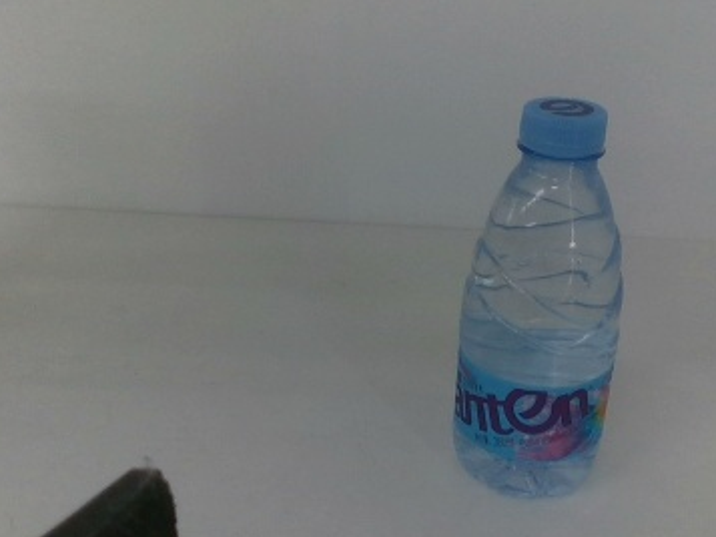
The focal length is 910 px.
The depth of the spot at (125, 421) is 17.3 inches.
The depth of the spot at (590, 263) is 13.6 inches.
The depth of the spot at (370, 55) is 23.5 inches.
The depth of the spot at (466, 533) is 14.8 inches.
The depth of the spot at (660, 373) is 19.3 inches.
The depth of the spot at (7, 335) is 19.9 inches.
